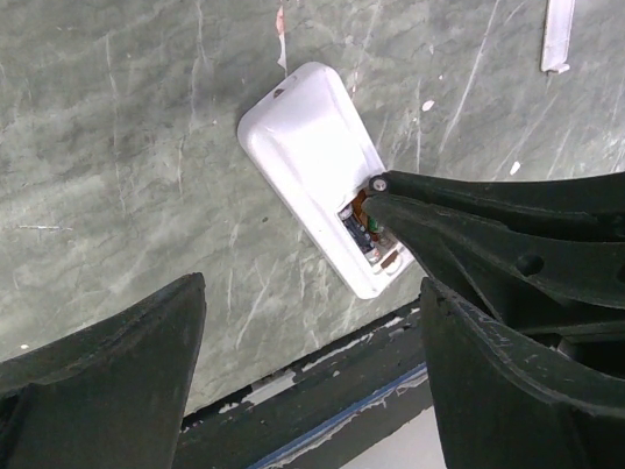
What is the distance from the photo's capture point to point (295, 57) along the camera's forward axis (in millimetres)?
207

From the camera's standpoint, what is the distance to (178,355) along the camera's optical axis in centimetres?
12.6

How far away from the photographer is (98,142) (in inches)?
7.07

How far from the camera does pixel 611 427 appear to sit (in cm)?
4.7

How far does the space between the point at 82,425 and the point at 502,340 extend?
0.073 m

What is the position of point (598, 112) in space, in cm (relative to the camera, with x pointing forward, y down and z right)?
(36.1, -9.1, 21.2)

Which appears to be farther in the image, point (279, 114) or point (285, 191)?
point (285, 191)

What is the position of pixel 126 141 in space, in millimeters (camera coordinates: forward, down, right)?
(185, -34, -68)

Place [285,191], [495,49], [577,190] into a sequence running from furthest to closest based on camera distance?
[495,49] > [285,191] > [577,190]

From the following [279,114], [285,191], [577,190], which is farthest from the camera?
[285,191]

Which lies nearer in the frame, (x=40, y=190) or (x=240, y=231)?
(x=40, y=190)

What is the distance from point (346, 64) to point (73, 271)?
0.465 ft

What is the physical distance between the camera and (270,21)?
0.636ft

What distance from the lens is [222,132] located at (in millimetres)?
204

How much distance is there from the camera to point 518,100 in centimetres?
30.2

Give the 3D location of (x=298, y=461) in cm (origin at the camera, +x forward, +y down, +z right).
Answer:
(33.3, 15.0, -0.9)

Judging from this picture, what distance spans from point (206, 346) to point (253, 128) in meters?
0.116

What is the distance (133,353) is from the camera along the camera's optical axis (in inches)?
3.85

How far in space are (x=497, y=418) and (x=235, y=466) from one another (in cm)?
26.1

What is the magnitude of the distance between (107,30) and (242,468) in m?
0.255

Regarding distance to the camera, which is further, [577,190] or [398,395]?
[398,395]

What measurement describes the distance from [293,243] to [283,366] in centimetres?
8.1

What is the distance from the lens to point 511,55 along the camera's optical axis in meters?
0.280
